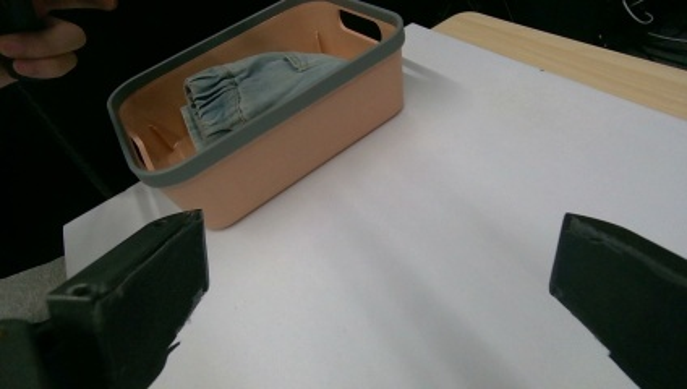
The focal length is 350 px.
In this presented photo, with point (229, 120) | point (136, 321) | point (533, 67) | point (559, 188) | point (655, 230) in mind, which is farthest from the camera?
point (533, 67)

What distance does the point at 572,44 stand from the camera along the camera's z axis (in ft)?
1.362

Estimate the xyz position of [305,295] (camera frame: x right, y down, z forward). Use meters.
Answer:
(-0.028, 0.076, 0.268)

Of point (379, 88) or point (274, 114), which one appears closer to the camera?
point (274, 114)

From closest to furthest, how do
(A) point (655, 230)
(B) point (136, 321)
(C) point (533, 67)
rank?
1. (B) point (136, 321)
2. (A) point (655, 230)
3. (C) point (533, 67)

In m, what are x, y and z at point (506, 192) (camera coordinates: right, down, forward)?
(0.132, -0.003, 0.283)

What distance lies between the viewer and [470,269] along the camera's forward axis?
249mm

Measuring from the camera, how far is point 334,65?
1.048 ft

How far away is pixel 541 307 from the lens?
22.3cm

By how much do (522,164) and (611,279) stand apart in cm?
24.9

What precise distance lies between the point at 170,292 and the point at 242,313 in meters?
0.216

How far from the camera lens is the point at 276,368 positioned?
23.8cm

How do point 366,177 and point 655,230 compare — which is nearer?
point 655,230

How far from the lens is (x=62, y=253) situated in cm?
106.3

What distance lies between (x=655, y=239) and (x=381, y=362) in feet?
0.652

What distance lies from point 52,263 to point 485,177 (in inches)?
53.83

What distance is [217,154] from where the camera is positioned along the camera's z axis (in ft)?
0.872

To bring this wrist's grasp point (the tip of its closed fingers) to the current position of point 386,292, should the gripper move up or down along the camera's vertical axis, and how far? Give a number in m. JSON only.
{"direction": "down", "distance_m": 0.062}

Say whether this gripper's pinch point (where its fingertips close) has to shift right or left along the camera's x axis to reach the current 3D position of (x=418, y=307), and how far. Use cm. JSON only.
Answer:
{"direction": "right", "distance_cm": 4.4}

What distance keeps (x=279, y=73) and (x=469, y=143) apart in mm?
193

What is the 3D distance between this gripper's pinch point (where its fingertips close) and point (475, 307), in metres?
0.158

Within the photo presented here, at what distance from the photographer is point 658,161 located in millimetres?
267

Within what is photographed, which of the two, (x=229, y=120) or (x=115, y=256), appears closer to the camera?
(x=115, y=256)

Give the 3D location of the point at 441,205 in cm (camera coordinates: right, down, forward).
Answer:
(8.1, 0.8, 28.9)

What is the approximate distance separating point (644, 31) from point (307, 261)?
166.4 centimetres

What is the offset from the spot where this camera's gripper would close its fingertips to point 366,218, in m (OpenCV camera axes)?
(0.012, 0.011, 0.187)

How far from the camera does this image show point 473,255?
0.838 feet
